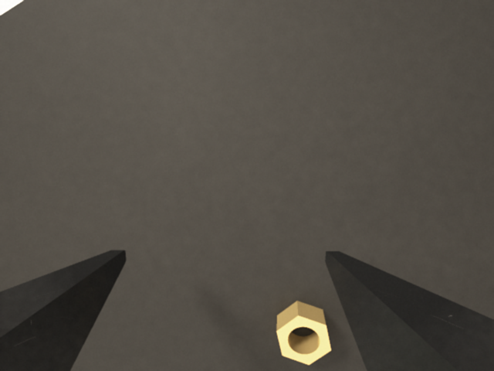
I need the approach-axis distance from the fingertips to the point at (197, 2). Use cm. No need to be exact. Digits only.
2
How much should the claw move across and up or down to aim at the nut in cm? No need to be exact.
right by 3 and down by 4
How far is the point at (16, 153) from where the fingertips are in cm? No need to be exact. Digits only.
10
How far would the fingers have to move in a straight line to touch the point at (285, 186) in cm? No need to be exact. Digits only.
3
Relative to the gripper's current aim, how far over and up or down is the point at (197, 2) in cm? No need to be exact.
left by 1 and up by 9
